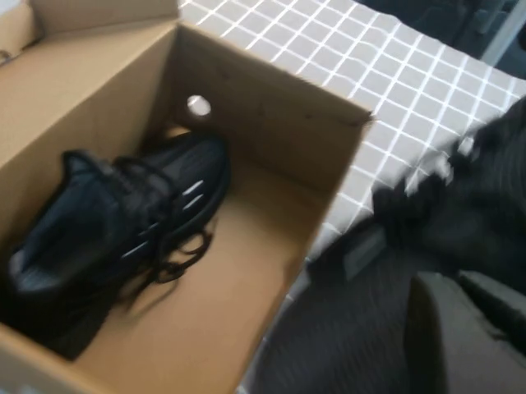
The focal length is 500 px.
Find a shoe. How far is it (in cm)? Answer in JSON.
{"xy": [110, 227], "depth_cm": 37.8}
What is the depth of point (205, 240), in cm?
47.1
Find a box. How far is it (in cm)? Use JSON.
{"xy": [113, 73], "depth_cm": 40.8}
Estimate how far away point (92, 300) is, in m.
0.39
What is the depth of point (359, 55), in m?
0.72
